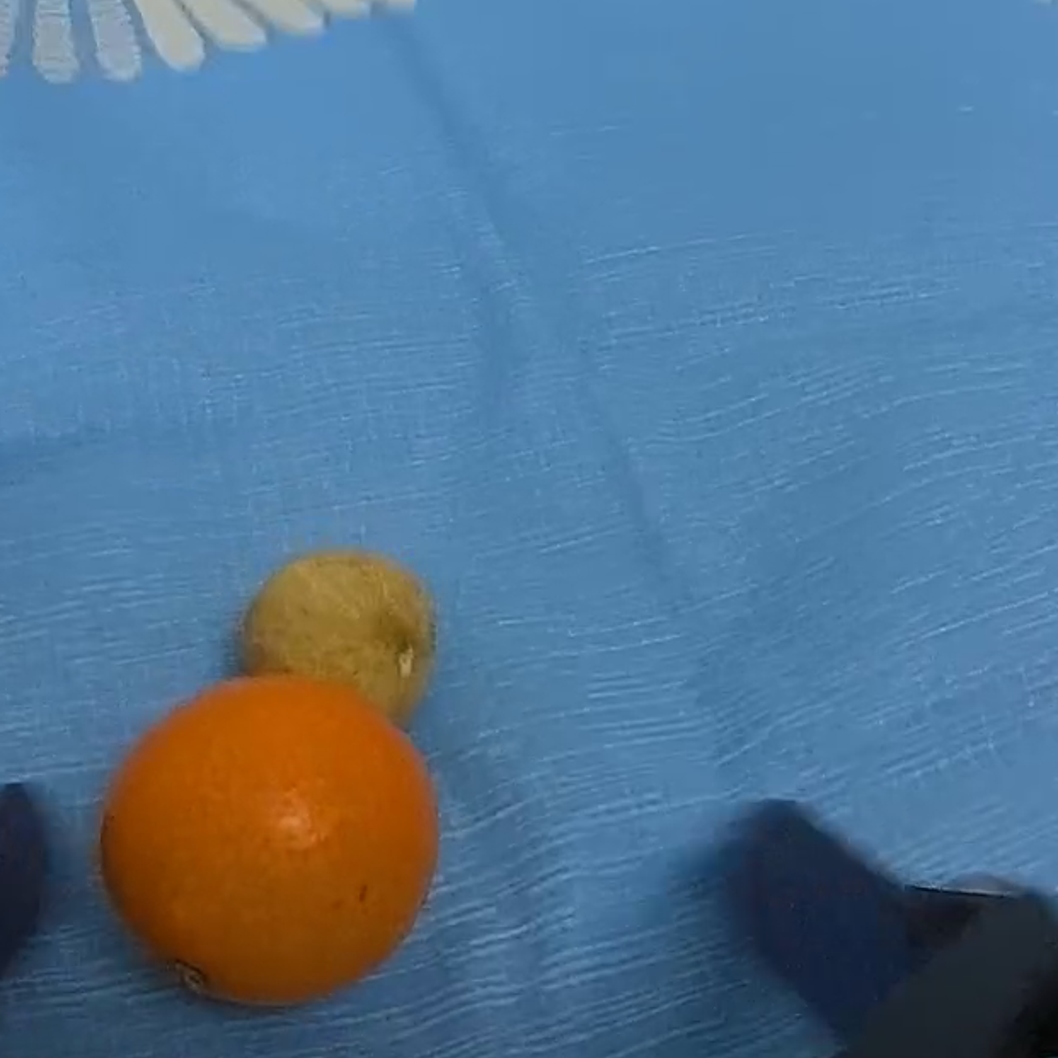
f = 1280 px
Operator: Quick check: is the round orange fruit at (266, 820) narrow enough for fingers that open to 5 cm?
Robot: Yep
Operator: How should the small yellow-brown fruit at (343, 612) be displaced, using the camera's left/right, up/down and forward/back directions, so that it sits where the round orange fruit at (266, 820) is? Report lengths in cm.
Robot: 0.6 to the left; 1.8 down; 3.1 back
